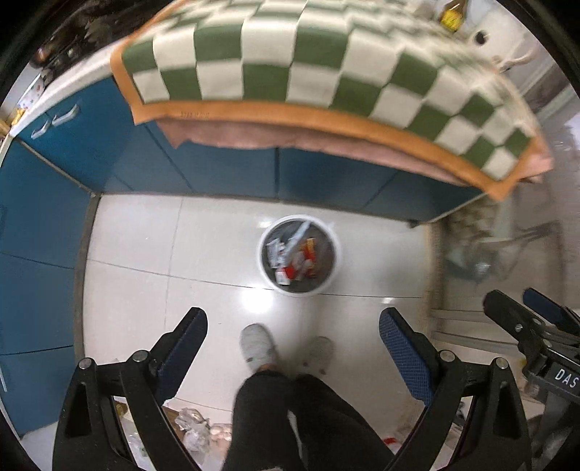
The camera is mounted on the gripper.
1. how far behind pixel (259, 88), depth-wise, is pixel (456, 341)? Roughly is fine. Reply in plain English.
Pixel (456, 341) is 414 millimeters farther back.
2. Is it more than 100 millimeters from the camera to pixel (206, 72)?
yes
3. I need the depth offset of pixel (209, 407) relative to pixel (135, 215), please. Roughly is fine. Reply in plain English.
I'd say -148 millimeters.
